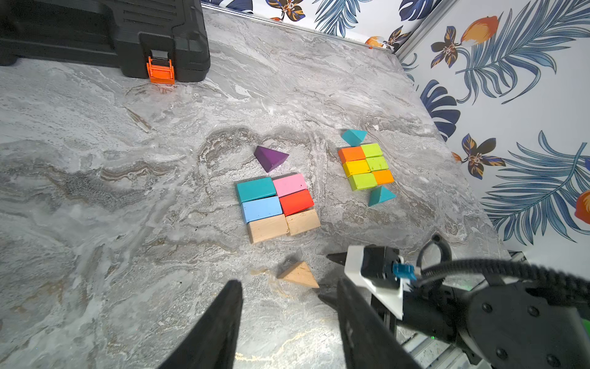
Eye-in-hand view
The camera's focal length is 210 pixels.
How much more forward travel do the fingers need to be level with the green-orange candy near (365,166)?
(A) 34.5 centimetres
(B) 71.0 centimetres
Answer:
A
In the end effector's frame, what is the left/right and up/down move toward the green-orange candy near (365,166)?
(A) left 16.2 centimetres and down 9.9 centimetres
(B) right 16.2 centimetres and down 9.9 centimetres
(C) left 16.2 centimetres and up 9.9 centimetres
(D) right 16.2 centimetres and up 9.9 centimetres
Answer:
B
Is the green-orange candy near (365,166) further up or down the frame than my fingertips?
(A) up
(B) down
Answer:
A
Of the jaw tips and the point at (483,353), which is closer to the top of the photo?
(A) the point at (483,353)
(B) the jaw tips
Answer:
B
